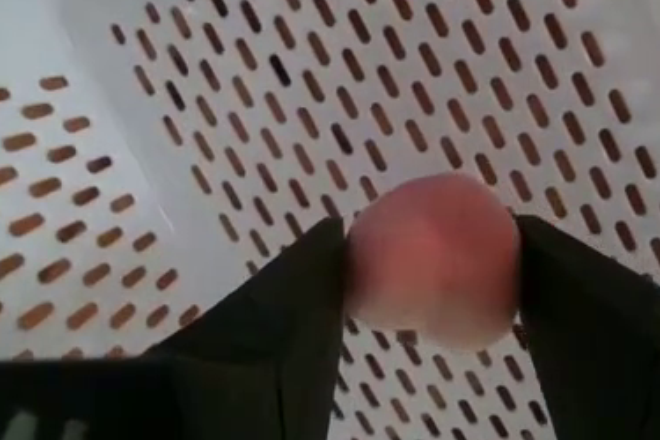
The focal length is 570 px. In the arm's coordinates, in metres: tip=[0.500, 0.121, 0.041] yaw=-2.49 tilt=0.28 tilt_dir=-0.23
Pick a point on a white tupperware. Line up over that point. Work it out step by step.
White tupperware: at (73, 55)
Where the gripper would land: (437, 240)
Offset right in the picture ≈ -0.093 m
Offset up in the picture ≈ 0.036 m
Picture right, in the arm's axes = (cos(yaw), sin(yaw)) = (cos(-2.49), sin(-2.49)) = (-0.795, -0.606)
Picture up, in the arm's axes = (-sin(yaw), cos(yaw)) = (0.606, -0.795)
Move = offset right × picture right + offset up × picture up = -0.093 × (-0.795, -0.606) + 0.036 × (0.606, -0.795) = (0.096, 0.028) m
Target = tip + move = (0.500, 0.121) + (0.096, 0.028) = (0.596, 0.149) m
Distance to move = √(0.096² + 0.028²) = 0.100 m
Already lined up (within 0.02 m)? 0.100 ≥ 0.02, so no
